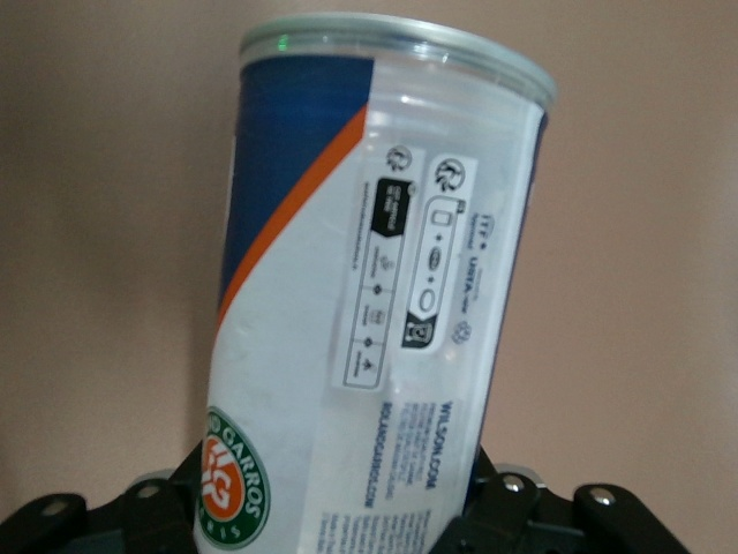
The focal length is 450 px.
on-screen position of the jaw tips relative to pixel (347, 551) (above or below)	Above.
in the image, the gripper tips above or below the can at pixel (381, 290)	Below.
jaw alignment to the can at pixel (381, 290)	Right: 1 centimetre, up: 7 centimetres.
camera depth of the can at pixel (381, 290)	9 centimetres.
